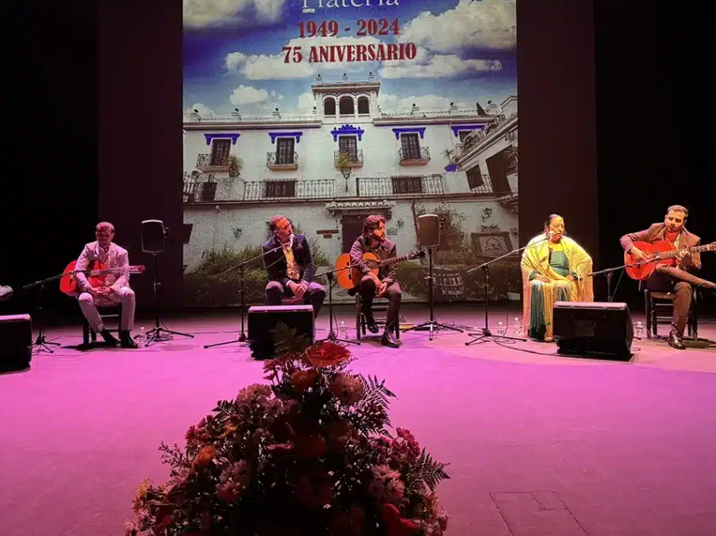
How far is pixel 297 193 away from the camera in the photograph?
927 centimetres

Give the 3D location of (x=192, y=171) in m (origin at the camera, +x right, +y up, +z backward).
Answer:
(-2.40, 1.41, -9.28)

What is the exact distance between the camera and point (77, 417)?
3656 millimetres

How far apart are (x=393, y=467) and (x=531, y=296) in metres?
5.37

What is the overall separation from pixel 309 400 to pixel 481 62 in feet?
28.5

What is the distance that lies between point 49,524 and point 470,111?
8.14 m

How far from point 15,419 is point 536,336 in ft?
15.4

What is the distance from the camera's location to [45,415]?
146 inches

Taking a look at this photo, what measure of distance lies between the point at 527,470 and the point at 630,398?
1.57m

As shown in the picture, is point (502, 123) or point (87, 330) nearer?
point (87, 330)

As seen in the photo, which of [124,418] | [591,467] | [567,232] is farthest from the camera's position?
[567,232]

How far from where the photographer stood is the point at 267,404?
1337 mm

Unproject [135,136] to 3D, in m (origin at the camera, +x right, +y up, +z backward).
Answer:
(-3.23, 1.92, -9.25)

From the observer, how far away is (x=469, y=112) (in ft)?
30.3

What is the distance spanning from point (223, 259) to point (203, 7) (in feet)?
12.0

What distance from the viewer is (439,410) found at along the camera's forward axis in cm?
370

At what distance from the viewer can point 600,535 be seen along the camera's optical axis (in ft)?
6.86

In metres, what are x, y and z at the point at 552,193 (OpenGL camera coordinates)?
(2.79, 1.07, -9.27)

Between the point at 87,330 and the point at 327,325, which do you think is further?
the point at 327,325

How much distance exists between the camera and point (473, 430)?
3283 millimetres

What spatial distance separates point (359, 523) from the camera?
129 centimetres

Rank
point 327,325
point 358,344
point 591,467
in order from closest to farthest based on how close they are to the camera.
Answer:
point 591,467 < point 358,344 < point 327,325

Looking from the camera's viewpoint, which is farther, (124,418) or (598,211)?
(598,211)
